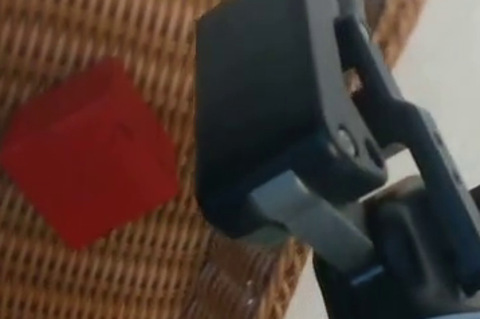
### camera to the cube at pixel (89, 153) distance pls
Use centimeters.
31.7 cm

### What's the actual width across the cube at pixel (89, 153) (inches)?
2.6 in

